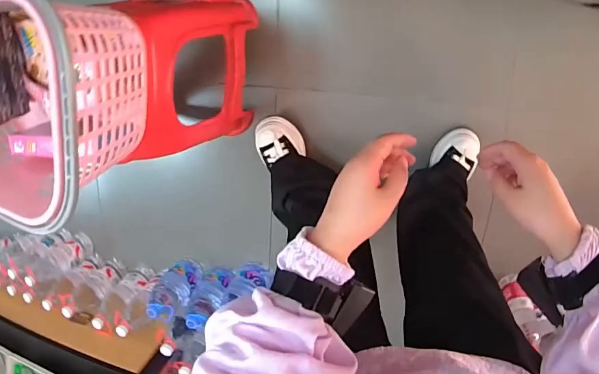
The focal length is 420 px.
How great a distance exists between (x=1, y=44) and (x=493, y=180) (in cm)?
66.7

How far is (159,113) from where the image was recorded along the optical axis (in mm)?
702

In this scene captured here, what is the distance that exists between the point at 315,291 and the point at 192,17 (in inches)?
24.26

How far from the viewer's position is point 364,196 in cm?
37.2

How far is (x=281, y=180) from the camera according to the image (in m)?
0.988

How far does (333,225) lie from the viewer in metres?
0.370

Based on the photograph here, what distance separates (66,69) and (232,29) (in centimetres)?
57.9

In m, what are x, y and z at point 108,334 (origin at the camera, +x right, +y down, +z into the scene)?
(-0.528, 0.442, 1.072)

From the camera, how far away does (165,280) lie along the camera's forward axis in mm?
1230

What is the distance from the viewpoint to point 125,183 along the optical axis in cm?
132.0

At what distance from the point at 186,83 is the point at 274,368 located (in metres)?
0.998

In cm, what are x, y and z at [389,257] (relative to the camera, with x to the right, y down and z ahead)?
(18.3, 14.5, 83.8)

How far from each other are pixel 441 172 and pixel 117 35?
0.734 metres

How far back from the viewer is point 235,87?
0.931m

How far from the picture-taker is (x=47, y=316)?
43.65 inches

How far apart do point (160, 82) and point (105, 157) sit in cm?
21.2

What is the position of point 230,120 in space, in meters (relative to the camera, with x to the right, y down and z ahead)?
(-0.164, -0.158, 0.982)

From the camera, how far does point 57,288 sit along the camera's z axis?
1161 mm
